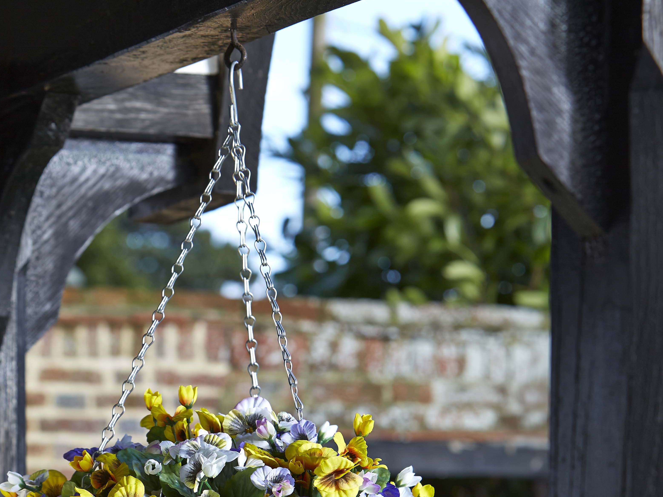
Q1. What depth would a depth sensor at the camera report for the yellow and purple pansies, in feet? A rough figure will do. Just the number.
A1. 5

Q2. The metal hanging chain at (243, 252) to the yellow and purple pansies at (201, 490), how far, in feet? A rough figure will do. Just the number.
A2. 1

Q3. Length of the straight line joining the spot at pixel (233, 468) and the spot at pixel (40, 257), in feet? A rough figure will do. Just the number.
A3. 3

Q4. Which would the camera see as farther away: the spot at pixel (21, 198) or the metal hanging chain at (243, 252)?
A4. spot at pixel (21, 198)

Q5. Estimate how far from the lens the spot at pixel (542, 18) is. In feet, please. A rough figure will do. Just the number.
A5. 5

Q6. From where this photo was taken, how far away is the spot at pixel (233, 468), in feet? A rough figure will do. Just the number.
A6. 5

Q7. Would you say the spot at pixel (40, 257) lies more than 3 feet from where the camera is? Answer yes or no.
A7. Yes

